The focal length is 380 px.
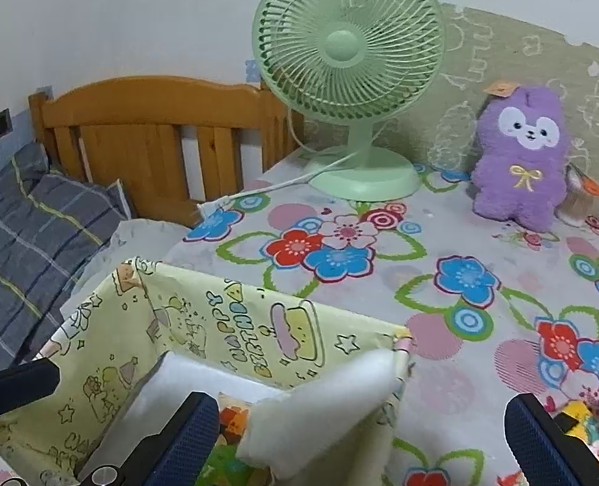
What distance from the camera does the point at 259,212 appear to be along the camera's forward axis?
481 millimetres

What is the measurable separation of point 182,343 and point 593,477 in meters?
0.266

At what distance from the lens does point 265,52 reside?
0.411 m

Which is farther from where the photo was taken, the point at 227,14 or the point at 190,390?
the point at 227,14

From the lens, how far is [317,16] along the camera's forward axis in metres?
0.356

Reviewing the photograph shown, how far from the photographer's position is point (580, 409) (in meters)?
0.203

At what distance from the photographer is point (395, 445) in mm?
227

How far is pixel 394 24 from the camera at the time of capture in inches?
13.45

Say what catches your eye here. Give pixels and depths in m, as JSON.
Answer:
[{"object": "yellow cartoon-print fabric box", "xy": [254, 327], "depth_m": 0.228}, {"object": "purple plush toy", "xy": [522, 161], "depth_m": 0.429}]

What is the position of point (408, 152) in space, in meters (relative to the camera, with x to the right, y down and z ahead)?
(0.184, -0.161, 0.625)

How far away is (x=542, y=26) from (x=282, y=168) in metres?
0.469

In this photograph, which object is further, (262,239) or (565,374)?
(262,239)

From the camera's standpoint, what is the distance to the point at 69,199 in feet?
2.728

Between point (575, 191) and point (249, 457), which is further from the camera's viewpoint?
point (575, 191)

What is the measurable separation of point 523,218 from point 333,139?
1.183ft

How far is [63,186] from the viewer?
0.876 m

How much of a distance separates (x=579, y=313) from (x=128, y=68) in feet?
3.223

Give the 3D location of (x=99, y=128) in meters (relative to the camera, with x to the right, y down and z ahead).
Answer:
(-0.544, -0.319, 0.878)
